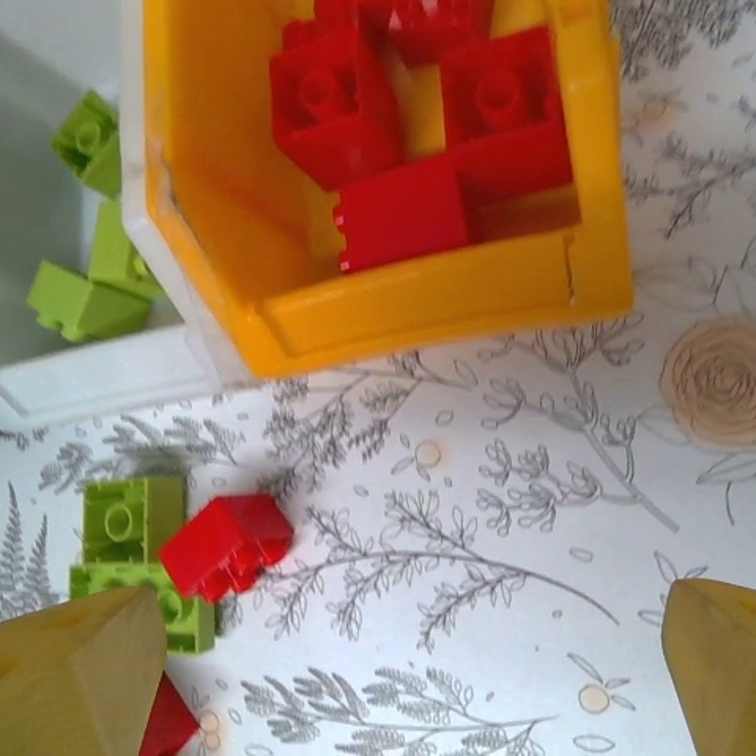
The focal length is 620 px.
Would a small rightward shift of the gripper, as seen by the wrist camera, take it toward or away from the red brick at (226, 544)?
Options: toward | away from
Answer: away from
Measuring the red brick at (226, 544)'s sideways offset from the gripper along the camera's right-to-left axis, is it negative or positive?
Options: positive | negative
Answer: positive
